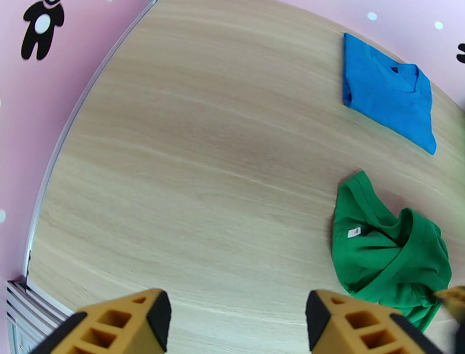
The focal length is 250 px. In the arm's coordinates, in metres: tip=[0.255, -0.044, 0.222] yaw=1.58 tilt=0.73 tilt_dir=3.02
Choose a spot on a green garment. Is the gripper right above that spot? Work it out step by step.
Green garment: pixel (393, 264)
Spot straight below the gripper: (217, 261)
Offset right in the picture ~ 0.243 m
Offset up in the picture ~ -0.022 m
Picture right, in the arm's axes = (cos(yaw), sin(yaw)) = (cos(1.58), sin(1.58)) = (-0.009, 1.000)
Picture up, in the arm's axes = (-sin(yaw), cos(yaw)) = (-1.000, -0.009)
Move = offset right * picture right + offset up * picture up = 0.243 * (-0.009, 1.000) + (-0.022) * (-1.000, -0.009) = (0.020, 0.243) m
Target = tip + move = (0.255, -0.044) + (0.020, 0.243) = (0.275, 0.199) m
Length of the move = sqrt(0.020**2 + 0.243**2) = 0.244 m
Lined up (within 0.02 m)? 0.244 >= 0.02, so no
